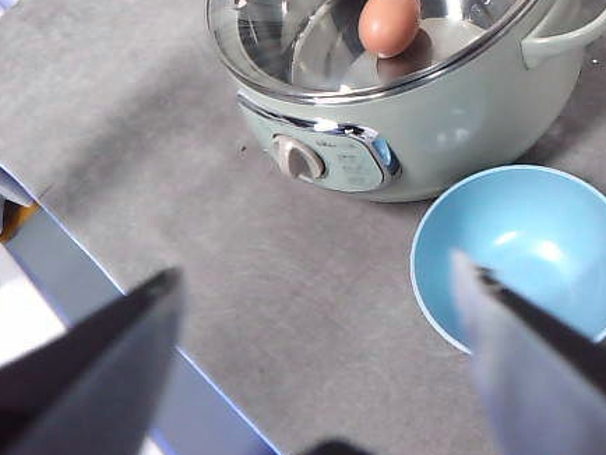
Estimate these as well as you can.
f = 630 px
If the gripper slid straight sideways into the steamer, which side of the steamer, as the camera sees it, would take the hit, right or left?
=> left
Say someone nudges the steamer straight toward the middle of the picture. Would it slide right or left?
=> left
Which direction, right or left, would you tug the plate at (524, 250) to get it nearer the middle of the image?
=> left
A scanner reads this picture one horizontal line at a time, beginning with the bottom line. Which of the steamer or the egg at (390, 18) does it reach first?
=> the steamer
